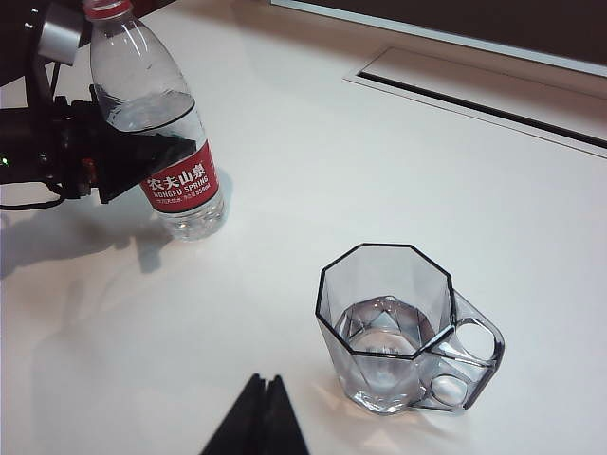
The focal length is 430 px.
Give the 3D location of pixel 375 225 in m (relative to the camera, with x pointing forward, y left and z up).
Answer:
(0.428, -0.066, 0.001)

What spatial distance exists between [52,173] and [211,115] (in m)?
0.308

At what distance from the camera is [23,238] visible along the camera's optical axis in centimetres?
47.3

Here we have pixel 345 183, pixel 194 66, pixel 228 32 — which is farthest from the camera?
pixel 228 32

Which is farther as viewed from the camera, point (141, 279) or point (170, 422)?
point (141, 279)

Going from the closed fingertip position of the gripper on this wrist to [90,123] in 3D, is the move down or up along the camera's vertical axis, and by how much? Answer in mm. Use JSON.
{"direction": "up", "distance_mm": 114}

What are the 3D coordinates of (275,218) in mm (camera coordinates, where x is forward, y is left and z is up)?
(450, 35, 8)

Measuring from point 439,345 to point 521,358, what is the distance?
0.124 meters

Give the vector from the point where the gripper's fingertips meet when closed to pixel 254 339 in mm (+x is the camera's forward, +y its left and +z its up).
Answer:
(262, 36, -57)

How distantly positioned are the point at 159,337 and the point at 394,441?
0.676 feet

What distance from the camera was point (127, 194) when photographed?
0.504m

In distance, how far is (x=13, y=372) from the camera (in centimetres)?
36.3

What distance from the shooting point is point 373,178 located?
475mm

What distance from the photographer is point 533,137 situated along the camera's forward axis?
489mm

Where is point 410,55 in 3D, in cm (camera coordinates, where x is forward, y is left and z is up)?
(65.0, -15.2, 25.6)

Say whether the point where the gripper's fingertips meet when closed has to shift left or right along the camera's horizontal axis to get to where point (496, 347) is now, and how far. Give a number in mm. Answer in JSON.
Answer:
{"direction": "right", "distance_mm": 111}

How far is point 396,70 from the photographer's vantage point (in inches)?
24.65

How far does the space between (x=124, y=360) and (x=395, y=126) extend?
392mm

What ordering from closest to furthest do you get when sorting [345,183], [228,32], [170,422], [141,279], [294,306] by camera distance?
[170,422] < [294,306] < [141,279] < [345,183] < [228,32]

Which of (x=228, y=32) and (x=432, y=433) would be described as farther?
(x=228, y=32)

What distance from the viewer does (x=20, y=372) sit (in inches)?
14.27

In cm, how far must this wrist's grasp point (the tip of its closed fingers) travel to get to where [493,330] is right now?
18.2

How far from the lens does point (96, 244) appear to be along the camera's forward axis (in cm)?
45.5

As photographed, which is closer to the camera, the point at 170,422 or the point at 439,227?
the point at 170,422

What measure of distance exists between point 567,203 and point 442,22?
0.367 m

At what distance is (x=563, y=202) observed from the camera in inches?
16.55

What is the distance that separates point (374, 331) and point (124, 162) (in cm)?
23.5
